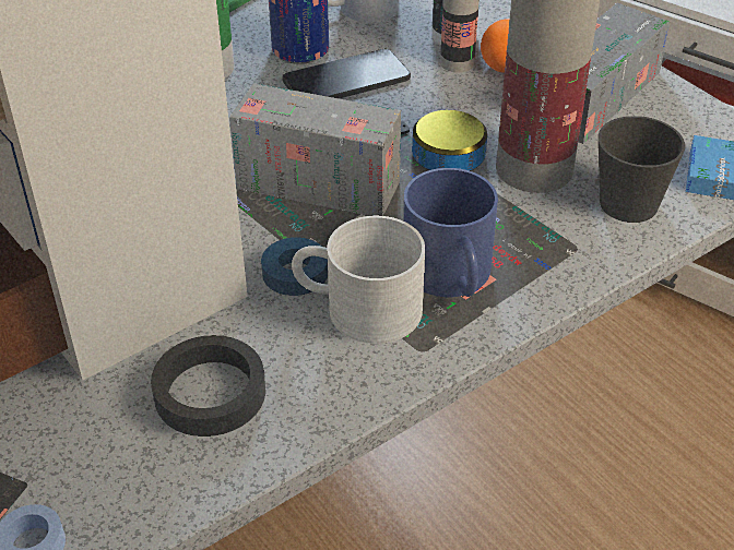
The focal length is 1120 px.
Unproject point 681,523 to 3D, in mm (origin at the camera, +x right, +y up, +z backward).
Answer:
(509, -402, -1807)

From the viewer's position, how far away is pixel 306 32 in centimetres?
139.7

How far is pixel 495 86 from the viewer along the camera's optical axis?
1.394m

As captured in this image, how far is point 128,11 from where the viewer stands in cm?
85.2

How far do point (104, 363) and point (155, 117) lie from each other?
0.254 m

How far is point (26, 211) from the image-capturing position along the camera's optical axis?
0.929 metres

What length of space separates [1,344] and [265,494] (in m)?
0.269

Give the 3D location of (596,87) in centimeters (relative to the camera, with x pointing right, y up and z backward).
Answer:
(26.0, 21.2, -126.4)

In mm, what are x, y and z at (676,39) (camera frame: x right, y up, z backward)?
(572, 435, -2061)

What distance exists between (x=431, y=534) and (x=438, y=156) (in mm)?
777

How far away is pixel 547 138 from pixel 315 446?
432 millimetres

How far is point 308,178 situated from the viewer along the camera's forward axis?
1.201 meters

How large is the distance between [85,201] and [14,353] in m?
0.174

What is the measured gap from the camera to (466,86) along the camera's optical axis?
1394 millimetres

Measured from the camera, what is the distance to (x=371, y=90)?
1.386 m

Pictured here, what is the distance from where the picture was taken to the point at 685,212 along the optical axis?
1215 mm

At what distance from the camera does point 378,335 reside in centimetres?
106.5

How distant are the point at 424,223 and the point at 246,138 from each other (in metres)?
0.241
